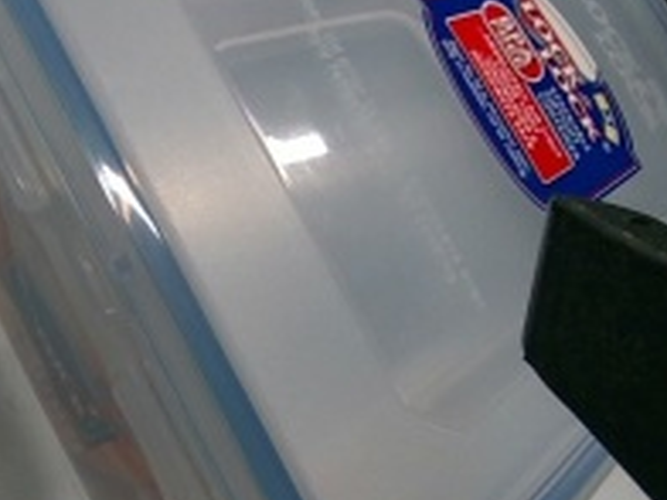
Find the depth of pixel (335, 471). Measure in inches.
It's roughly 4in from the lens.

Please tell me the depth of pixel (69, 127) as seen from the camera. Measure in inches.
About 4in.

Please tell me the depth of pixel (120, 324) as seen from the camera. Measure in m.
It's roughly 0.10m from the lens.

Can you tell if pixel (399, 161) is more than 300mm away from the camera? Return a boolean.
false

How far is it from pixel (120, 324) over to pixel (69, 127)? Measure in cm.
That's roughly 3cm.

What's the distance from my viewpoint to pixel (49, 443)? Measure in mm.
135mm from the camera.

